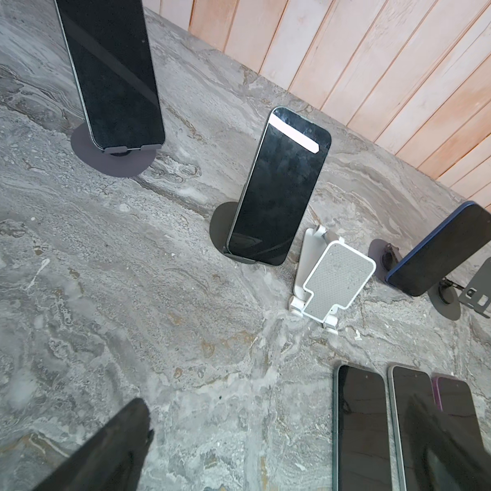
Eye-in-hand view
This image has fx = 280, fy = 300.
1. If the wrist turned the camera toward the dark stand at pixel (127, 162), would it be turning right or left?
Left
2. Which way should the camera turn, left or right, for the blue-edged phone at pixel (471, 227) to leave the frame before whatever is at the centre of the current view does?
Left
